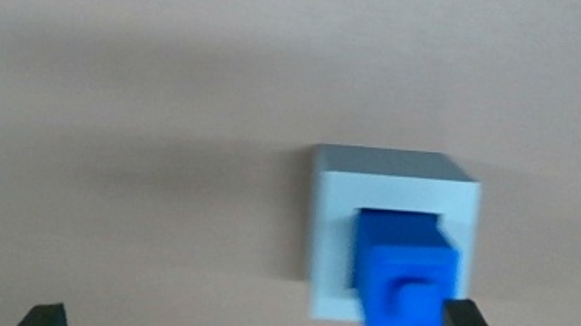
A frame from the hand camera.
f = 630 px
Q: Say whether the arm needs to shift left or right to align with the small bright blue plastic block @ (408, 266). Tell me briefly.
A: Right, judging by the image.
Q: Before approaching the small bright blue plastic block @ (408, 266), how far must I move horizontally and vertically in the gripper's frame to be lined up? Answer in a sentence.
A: You'd move 6.2 centimeters to the right and 5.8 centimeters down.
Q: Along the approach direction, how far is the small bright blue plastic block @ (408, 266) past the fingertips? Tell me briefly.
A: Around 15.0 centimeters to go.
